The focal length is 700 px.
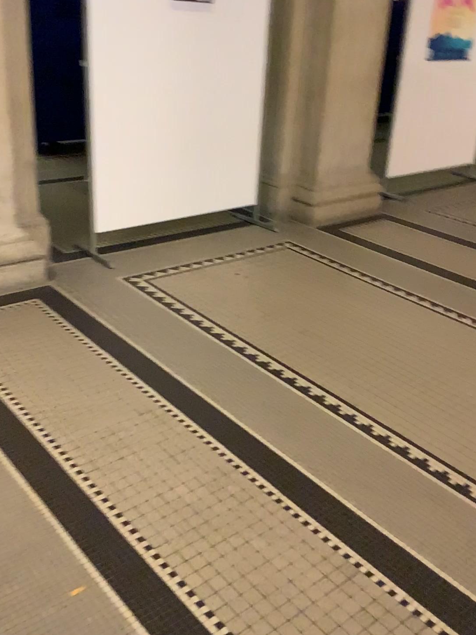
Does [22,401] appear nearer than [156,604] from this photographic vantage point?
No

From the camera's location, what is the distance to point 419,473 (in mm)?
2324

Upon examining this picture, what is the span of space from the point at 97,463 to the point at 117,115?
7.21ft

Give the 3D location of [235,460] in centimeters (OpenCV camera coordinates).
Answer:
(-1, 47, 235)

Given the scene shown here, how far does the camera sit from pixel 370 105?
184 inches

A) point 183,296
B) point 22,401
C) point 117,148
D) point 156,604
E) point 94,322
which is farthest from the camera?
point 117,148

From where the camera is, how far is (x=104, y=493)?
7.05ft

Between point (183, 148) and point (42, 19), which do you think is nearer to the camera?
point (42, 19)

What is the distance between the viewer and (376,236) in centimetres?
454

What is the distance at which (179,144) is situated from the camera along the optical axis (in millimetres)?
4090

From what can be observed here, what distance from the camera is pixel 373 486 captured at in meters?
2.25

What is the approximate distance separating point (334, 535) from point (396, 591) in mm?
244

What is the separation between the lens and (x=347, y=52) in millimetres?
4447

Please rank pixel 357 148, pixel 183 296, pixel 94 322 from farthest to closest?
pixel 357 148, pixel 183 296, pixel 94 322

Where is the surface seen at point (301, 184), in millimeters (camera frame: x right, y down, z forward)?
(438, -917, 4752)

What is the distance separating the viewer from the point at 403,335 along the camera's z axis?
3.26 metres

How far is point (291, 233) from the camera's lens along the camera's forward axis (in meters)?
4.51

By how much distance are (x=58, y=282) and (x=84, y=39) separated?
1.24 meters

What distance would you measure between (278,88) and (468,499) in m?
3.12

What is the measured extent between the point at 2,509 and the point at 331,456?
3.44 ft

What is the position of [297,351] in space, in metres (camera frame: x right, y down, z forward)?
(0.26, 0.15, 3.06)

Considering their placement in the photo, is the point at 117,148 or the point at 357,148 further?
the point at 357,148

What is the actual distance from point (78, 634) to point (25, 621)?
0.14 metres
